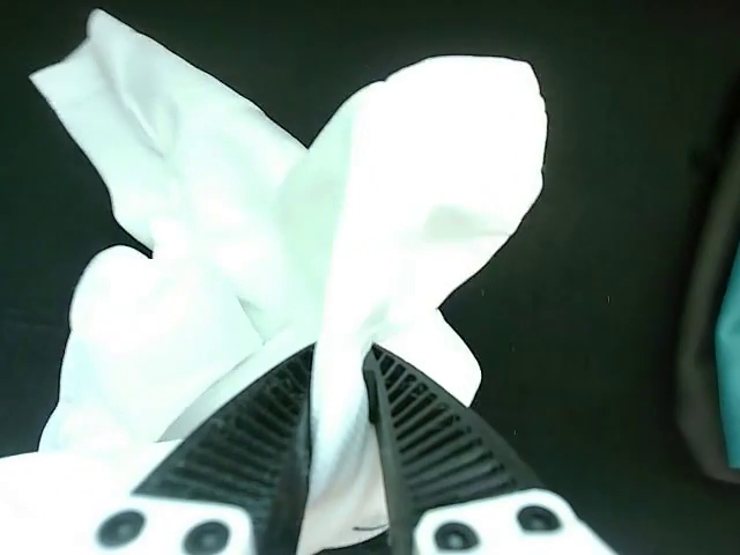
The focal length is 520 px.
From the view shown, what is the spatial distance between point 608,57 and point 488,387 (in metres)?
0.149

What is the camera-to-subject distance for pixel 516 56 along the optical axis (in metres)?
0.225

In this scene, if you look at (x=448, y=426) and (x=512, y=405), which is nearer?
(x=448, y=426)

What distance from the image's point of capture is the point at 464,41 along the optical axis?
0.749 ft

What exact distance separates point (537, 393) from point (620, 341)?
4.1cm

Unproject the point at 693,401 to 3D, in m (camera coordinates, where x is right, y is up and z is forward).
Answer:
(0.133, -0.053, 0.213)

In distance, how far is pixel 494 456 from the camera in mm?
91

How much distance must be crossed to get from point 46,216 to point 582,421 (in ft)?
0.873

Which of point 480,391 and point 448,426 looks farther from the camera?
point 480,391

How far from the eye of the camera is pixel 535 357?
0.228m

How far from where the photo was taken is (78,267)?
0.835ft

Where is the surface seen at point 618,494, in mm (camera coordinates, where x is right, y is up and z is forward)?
(109, -96, 227)

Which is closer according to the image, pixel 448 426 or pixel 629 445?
pixel 448 426

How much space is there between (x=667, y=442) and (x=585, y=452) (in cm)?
3.4

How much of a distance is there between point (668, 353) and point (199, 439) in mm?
202

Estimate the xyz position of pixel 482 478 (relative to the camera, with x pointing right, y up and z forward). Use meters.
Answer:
(0.019, -0.034, 0.086)

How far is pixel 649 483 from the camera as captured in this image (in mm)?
225

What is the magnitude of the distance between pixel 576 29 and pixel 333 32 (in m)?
0.104

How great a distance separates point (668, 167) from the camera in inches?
8.59

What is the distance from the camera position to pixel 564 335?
0.742 feet

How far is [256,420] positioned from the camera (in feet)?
0.331
